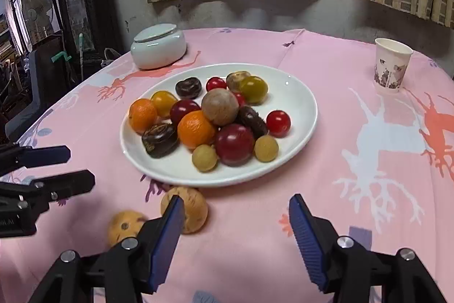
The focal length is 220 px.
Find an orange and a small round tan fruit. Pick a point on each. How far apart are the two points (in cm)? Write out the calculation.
Orange: pixel (195, 130), depth ≈ 23.4 cm
Small round tan fruit: pixel (205, 157), depth ≈ 22.0 cm
Gap across the image ≈ 3.0 cm
Depth gap = 23.4 - 22.0 = 1.4 cm
Straight-line distance = √(gap across the image² + depth gap²) = √(3.0² + 1.4²) = 3.3 cm
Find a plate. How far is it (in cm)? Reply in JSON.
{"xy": [288, 94], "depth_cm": 31.4}
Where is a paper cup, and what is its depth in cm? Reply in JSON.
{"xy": [393, 55], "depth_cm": 27.4}
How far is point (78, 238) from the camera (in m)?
0.19
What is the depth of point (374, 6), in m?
0.69
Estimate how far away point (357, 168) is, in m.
0.22
